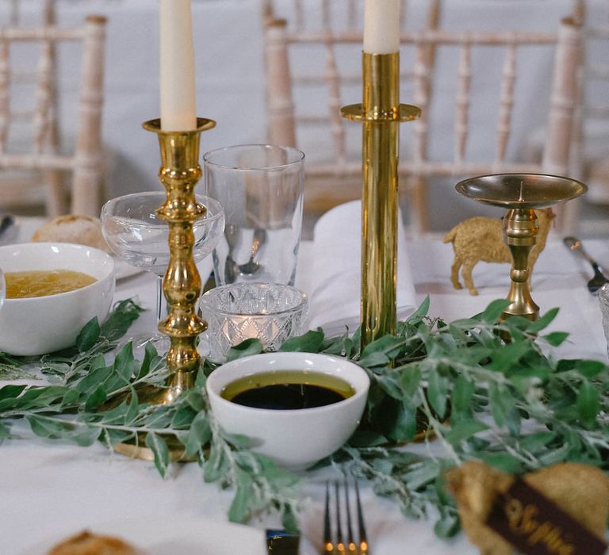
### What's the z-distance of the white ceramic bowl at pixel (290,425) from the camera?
0.808 m

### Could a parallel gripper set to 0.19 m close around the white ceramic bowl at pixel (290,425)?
yep

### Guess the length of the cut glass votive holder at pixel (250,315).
0.077 m

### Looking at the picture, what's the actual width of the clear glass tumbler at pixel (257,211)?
0.065 m

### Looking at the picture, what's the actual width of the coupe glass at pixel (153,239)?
0.092 m

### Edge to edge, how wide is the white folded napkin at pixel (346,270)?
0.090 m

